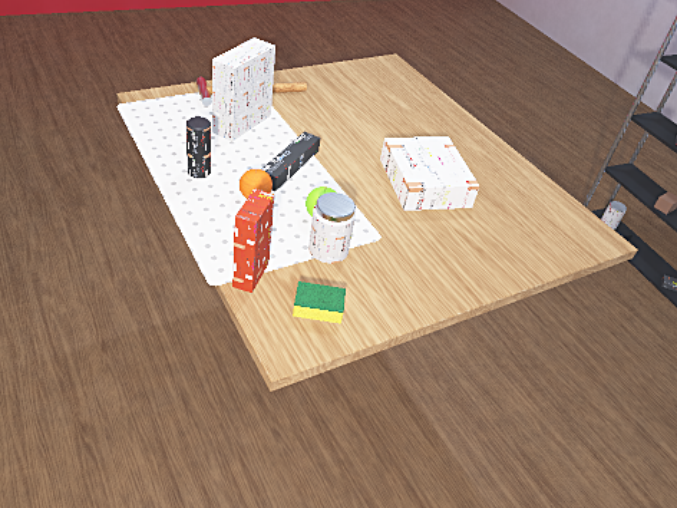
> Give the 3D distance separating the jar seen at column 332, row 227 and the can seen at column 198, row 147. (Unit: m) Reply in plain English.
0.37 m
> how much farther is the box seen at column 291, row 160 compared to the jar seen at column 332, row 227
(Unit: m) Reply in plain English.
The box seen at column 291, row 160 sits 0.24 m further back.
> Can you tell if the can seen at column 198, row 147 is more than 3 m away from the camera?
no
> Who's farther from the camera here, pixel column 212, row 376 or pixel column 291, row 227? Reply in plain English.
Pixel column 212, row 376 is farther.
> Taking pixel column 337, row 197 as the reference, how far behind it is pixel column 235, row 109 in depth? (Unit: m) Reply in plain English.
About 0.26 m further away.
